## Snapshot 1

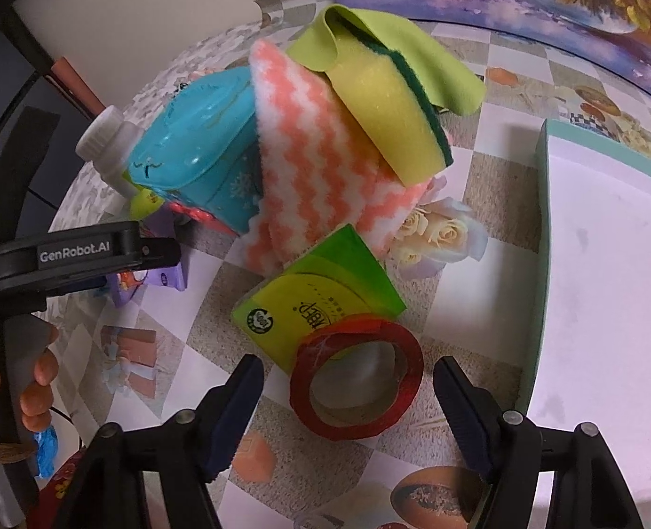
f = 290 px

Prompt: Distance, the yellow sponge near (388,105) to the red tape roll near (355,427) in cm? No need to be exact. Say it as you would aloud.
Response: Thirteen centimetres

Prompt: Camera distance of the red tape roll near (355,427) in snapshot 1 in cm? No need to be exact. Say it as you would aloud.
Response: Eleven centimetres

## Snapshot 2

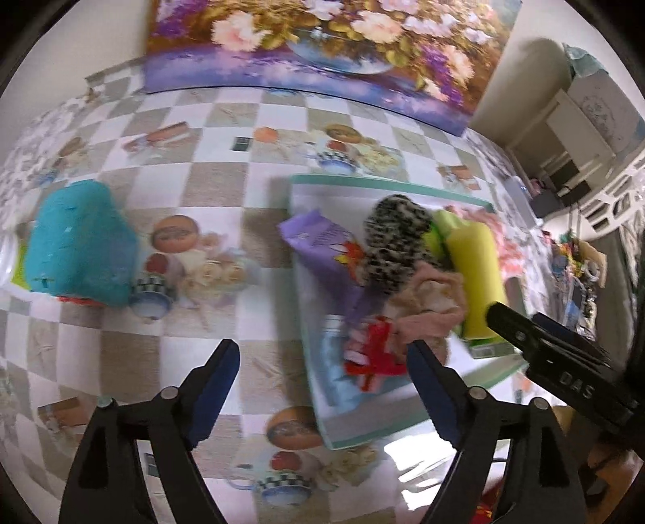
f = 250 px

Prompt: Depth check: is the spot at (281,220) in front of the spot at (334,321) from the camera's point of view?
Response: No

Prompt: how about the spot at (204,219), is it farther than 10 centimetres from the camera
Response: Yes

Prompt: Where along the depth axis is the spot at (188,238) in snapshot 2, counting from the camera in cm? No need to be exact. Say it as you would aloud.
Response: Twenty centimetres

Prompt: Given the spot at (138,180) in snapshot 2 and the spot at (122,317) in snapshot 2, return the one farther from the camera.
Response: The spot at (138,180) in snapshot 2

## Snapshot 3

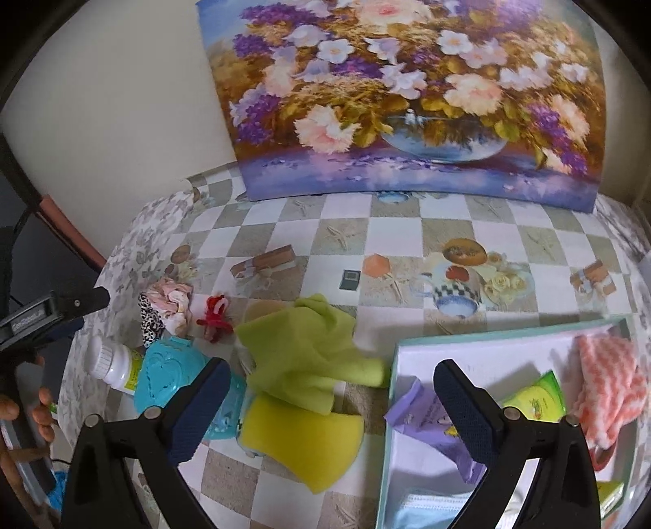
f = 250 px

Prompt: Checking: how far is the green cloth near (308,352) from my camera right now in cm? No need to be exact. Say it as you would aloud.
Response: Eighteen centimetres

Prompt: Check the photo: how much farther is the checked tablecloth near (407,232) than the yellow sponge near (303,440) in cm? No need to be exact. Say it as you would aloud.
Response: Eleven centimetres

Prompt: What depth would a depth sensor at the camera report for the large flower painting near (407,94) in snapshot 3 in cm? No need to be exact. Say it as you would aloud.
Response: Twenty-two centimetres

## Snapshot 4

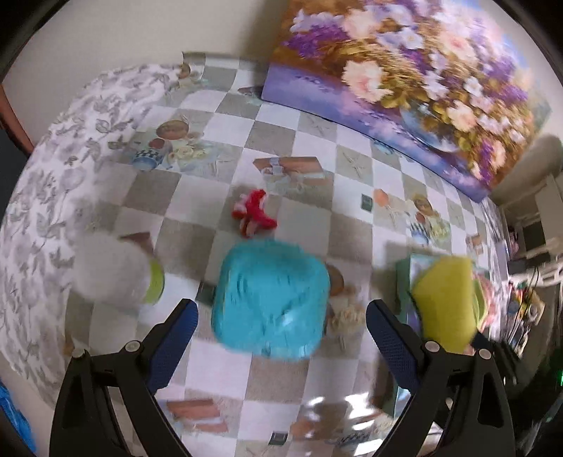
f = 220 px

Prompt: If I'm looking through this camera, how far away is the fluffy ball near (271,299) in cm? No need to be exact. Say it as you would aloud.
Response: Fourteen centimetres

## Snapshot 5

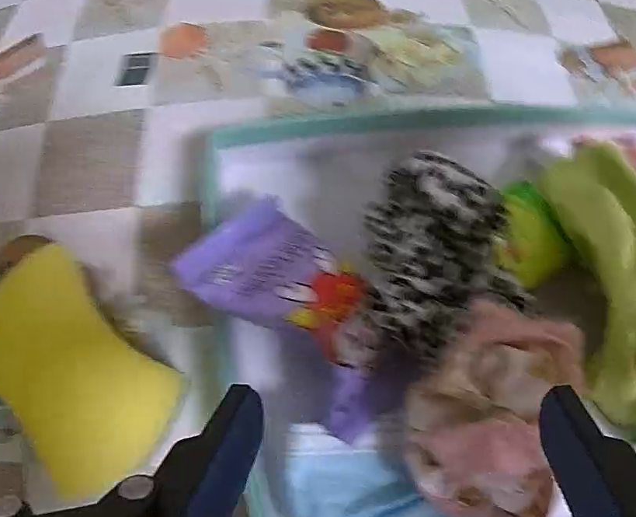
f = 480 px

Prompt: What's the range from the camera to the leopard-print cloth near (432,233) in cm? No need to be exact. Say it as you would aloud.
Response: Seventeen centimetres

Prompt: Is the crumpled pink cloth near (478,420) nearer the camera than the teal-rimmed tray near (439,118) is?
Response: Yes

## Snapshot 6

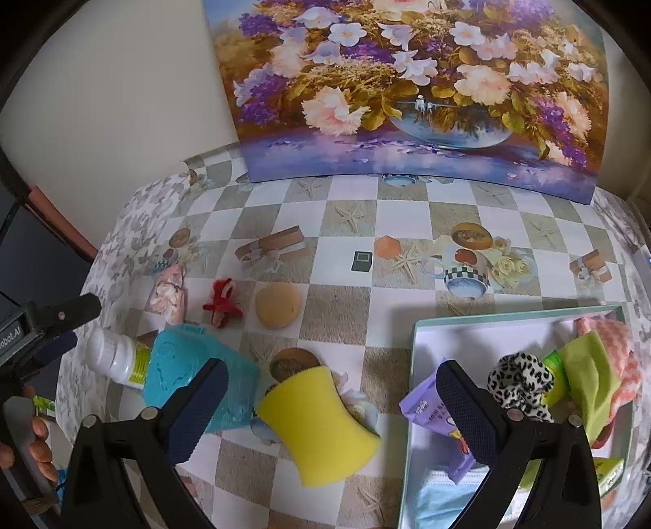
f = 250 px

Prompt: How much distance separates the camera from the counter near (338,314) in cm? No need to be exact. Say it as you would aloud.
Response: Twenty-five centimetres

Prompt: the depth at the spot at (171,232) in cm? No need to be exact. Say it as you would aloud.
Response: Thirty-seven centimetres

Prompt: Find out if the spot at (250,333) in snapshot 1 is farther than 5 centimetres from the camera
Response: Yes

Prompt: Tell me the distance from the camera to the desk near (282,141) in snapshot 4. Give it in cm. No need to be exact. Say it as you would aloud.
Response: Twenty-nine centimetres

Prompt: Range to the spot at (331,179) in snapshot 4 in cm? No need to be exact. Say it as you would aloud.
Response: Twenty-nine centimetres

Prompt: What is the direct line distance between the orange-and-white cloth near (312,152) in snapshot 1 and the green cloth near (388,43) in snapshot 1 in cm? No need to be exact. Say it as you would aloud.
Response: Seven centimetres

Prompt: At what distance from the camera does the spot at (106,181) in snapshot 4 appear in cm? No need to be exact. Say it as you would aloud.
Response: Twenty-two centimetres

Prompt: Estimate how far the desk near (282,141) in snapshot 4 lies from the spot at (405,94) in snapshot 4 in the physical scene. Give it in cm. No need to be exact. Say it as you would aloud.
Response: Twenty-three centimetres

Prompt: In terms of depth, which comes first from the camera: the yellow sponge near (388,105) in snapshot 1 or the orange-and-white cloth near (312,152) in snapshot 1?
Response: The yellow sponge

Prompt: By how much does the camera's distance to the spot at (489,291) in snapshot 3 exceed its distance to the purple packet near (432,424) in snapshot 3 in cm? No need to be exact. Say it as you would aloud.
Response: Eight centimetres

